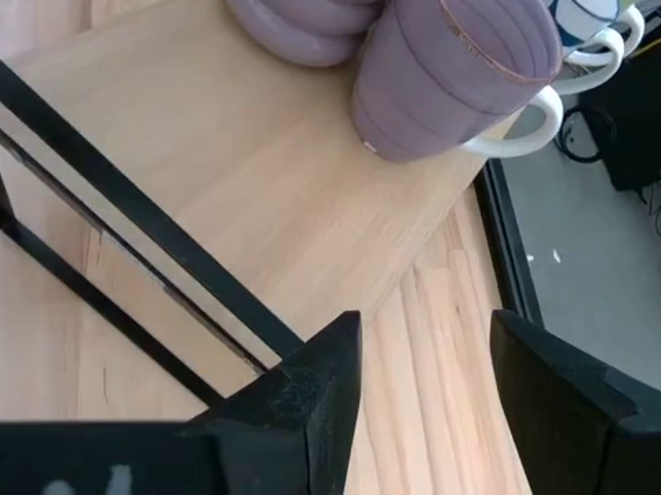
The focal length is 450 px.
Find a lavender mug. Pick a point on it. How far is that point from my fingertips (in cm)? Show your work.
Where the fingertips would meet: at (433, 327), depth ≈ 10.9 cm
Lavender mug: at (462, 61), depth ≈ 19.6 cm
Forward = object depth − fingertip depth = 19.6 − 10.9 = 8.7 cm
Right of the fingertips ≈ 2.1 cm
Down from the fingertips ≈ -10.2 cm
Straight-line distance = √(forward² + right² + down²) = √(8.7² + 2.1² + (-10.2)²) = 13.6 cm
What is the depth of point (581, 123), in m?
2.455
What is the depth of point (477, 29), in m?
0.251
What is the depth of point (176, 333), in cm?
32.1
